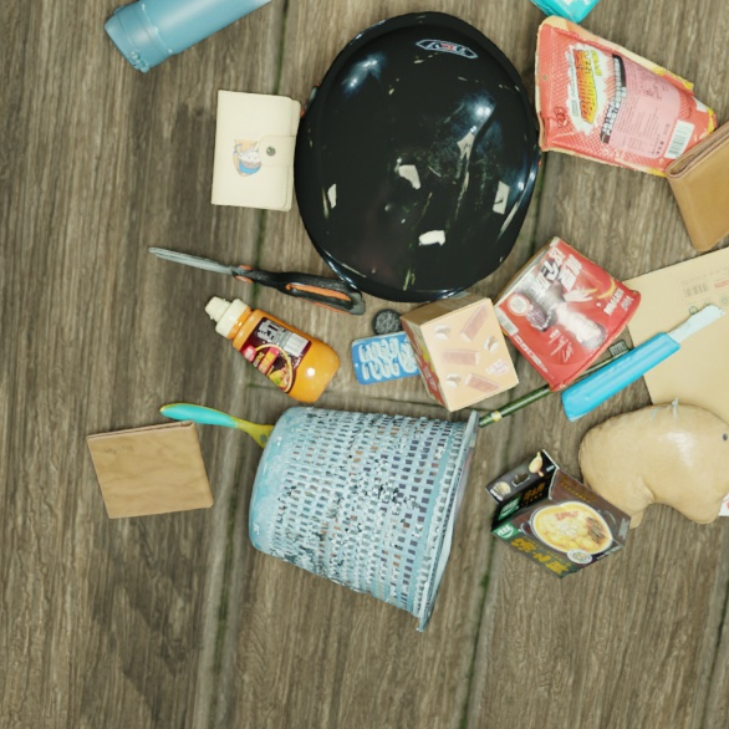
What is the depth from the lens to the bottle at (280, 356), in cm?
118.3
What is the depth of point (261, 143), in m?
1.150
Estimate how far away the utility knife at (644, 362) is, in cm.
123.0
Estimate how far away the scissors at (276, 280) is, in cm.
117.6
